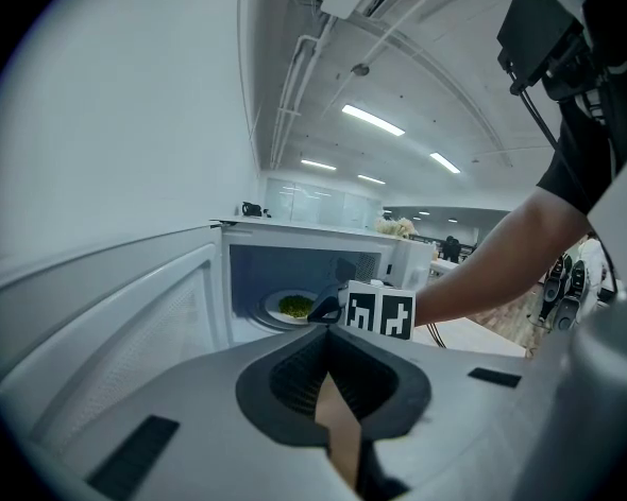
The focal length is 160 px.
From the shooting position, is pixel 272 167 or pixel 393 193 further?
pixel 393 193

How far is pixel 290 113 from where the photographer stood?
6.650 ft

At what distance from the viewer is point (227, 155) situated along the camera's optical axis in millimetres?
1199

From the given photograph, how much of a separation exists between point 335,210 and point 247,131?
12.212 ft

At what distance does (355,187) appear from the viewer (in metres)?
5.023

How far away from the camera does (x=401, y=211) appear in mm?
5485

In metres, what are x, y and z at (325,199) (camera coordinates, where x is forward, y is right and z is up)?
(4.958, 0.380, 1.646)

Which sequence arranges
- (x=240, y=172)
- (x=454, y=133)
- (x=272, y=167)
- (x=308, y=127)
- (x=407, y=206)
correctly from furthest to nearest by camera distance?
(x=407, y=206) > (x=272, y=167) > (x=308, y=127) > (x=454, y=133) > (x=240, y=172)

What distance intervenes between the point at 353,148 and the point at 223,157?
4398 millimetres

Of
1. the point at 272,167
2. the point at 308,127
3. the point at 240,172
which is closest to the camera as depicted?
the point at 240,172

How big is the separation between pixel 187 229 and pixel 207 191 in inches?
41.21

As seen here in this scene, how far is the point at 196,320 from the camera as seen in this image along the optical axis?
0.148m

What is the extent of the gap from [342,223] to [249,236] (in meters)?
5.133

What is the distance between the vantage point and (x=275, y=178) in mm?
4656

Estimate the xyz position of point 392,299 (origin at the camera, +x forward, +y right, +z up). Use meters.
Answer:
(0.161, 0.087, -0.055)

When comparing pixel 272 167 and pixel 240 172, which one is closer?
pixel 240 172

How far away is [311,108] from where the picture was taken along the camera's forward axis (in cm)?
287.0

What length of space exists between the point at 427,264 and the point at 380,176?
5994 mm

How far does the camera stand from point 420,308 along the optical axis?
0.208 meters

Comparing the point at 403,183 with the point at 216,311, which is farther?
the point at 403,183

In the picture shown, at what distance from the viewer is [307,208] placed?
494.5 centimetres

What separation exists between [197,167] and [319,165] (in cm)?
464.2

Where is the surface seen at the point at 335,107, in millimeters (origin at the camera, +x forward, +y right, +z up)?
(2718, 423, 3044)
